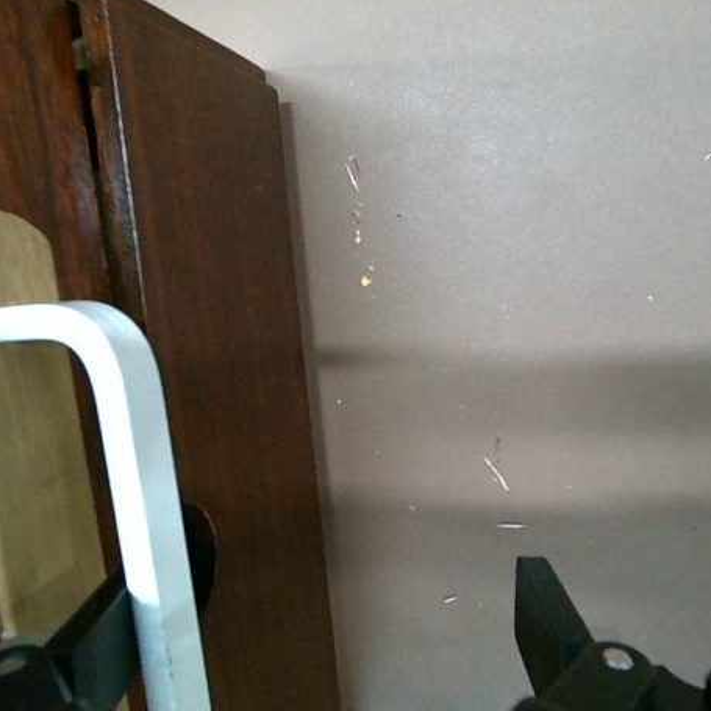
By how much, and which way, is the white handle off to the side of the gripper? 4.3 centimeters left
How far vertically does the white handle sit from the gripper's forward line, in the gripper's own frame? 6.4 centimeters up
